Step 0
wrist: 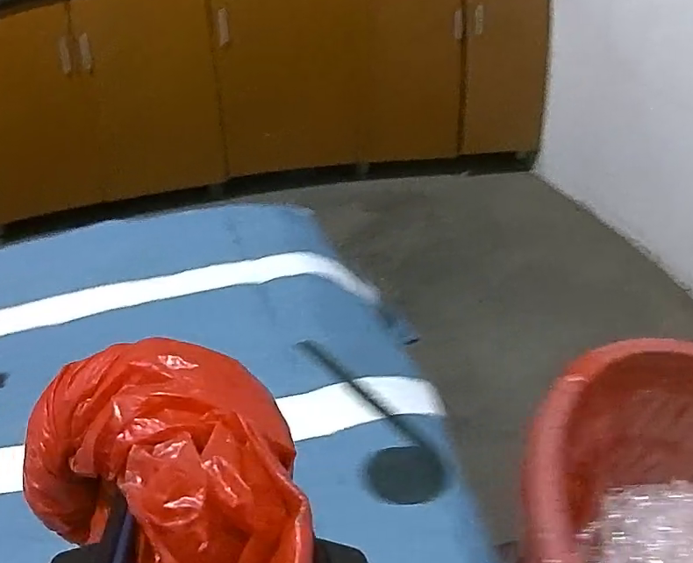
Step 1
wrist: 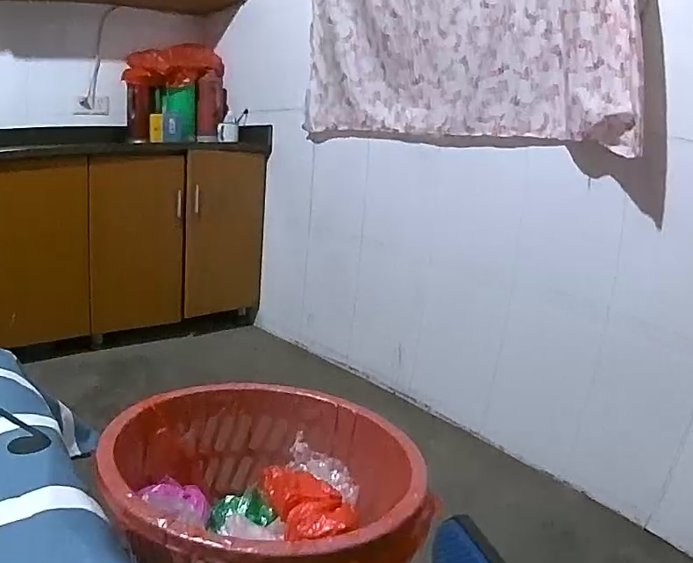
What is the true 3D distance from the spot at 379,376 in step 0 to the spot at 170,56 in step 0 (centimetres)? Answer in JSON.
{"estimate_cm": 136.2}
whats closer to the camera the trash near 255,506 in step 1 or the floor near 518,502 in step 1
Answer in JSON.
{"estimate": "trash"}
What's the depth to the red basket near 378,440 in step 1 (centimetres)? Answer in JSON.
{"estimate_cm": 49.4}
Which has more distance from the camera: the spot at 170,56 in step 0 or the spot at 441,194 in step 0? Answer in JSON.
{"estimate": "spot at 441,194 in step 0"}
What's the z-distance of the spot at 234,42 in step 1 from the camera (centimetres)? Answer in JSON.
{"estimate_cm": 226.9}
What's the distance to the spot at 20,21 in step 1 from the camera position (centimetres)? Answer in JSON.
{"estimate_cm": 181.4}
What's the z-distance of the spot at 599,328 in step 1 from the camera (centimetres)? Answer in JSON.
{"estimate_cm": 129.1}
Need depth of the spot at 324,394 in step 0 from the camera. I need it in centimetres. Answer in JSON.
{"estimate_cm": 25.9}
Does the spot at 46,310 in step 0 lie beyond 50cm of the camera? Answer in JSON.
{"estimate": false}
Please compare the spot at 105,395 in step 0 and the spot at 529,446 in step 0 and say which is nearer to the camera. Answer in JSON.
{"estimate": "spot at 105,395 in step 0"}
